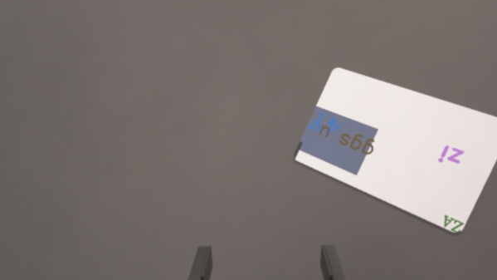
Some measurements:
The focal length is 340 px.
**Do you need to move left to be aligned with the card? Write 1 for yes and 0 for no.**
0

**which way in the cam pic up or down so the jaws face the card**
up

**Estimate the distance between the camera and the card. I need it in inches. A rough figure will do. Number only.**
6

